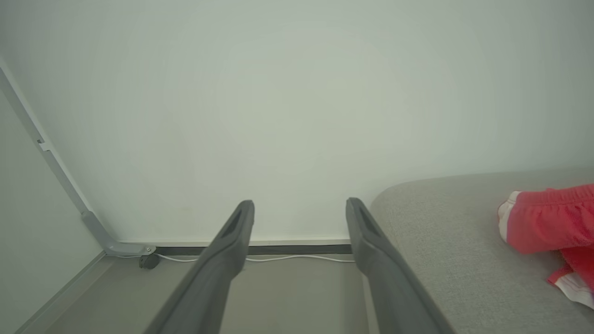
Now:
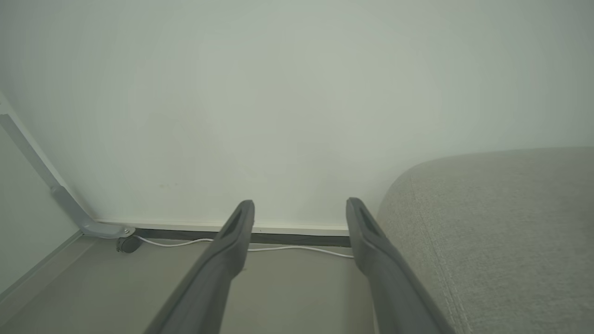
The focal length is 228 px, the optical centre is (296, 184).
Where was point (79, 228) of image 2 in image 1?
[103, 249]
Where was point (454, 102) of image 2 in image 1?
[413, 140]
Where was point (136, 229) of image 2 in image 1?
[157, 247]
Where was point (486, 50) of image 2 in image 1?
[431, 106]
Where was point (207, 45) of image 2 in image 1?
[232, 102]
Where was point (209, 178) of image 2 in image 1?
[225, 201]
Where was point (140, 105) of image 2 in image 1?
[172, 144]
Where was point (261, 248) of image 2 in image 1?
[267, 259]
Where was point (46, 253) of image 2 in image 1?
[75, 272]
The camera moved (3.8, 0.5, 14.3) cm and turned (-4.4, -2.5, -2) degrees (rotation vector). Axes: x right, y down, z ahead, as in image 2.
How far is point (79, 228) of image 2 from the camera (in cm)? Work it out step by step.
In image 1: (103, 249)
Lens distortion: too large to triangulate
Estimated depth ≈ 78.3 cm
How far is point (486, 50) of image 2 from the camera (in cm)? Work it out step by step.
In image 1: (431, 106)
Lens distortion: too large to triangulate
Estimated depth ≈ 35.6 cm
